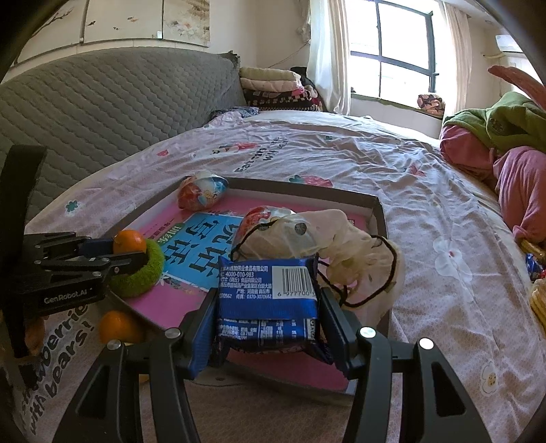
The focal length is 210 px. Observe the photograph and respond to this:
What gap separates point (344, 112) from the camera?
2018 millimetres

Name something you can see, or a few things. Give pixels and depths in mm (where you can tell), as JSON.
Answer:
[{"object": "blue snack packet", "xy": [268, 293], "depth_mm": 103}, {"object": "cream mesh pouch", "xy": [345, 252]}, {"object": "green fuzzy ring", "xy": [145, 276]}, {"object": "shallow box tray", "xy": [379, 208], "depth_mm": 217}, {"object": "orange tangerine", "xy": [129, 241], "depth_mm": 164}]

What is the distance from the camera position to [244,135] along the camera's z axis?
2.046ft

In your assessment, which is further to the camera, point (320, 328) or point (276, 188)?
point (276, 188)

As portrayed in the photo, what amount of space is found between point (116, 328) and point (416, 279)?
267mm

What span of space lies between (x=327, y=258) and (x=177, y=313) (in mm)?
126

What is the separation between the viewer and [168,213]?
28.7cm

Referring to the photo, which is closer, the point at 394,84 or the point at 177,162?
the point at 177,162

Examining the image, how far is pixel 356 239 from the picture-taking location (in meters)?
0.12

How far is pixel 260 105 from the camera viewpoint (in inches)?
61.58

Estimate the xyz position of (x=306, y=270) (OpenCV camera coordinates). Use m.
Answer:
(0.019, 0.018, 0.114)

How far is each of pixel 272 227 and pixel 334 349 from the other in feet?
0.28

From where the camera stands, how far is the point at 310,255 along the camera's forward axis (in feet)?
0.43

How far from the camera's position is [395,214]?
10.31 inches

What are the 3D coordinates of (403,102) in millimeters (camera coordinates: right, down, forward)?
(1694, -1746, 1862)

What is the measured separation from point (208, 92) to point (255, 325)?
1.43 metres

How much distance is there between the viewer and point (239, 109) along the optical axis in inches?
48.41

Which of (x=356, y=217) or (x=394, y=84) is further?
(x=394, y=84)
